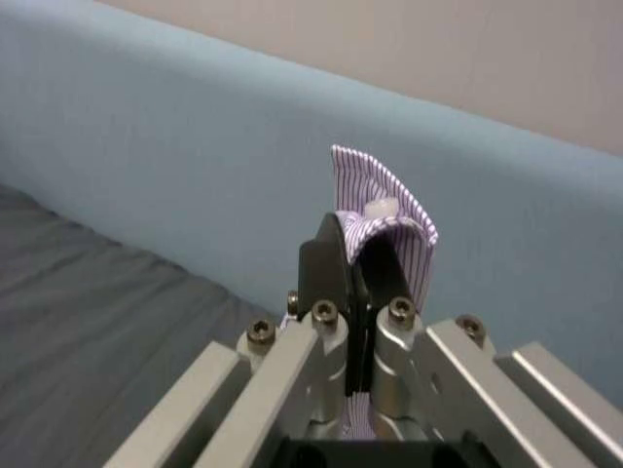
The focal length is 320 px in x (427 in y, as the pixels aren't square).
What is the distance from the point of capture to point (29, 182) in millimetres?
810

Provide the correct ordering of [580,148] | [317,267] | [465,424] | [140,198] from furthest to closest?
[140,198] > [580,148] > [317,267] > [465,424]

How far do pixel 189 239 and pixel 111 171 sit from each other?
0.217 metres

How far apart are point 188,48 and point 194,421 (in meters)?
0.637

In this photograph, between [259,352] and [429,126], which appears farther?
[429,126]

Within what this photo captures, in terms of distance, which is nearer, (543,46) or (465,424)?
(465,424)

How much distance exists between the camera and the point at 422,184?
1.622 feet

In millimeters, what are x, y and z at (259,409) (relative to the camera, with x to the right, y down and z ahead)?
(-10, 25, 63)

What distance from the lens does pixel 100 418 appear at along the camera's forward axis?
447mm

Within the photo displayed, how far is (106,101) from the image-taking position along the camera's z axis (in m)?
0.656

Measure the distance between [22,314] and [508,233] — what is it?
80.9 cm

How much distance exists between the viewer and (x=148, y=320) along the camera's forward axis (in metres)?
0.581

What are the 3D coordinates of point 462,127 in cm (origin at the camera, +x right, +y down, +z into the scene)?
(23.6, -12.7, 47.9)

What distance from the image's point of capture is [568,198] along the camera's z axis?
1.424ft

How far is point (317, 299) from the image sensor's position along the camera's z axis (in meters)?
0.100

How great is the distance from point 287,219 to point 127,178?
1.250 ft

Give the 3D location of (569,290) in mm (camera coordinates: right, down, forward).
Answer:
(391, 57, 468)

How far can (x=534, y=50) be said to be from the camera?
49.9 cm

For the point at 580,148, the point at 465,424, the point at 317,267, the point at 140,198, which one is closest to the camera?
the point at 465,424

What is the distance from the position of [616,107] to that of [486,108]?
0.182m

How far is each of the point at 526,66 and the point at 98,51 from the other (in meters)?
0.793

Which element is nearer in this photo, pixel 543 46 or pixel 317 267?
pixel 317 267

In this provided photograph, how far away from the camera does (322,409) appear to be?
92 mm
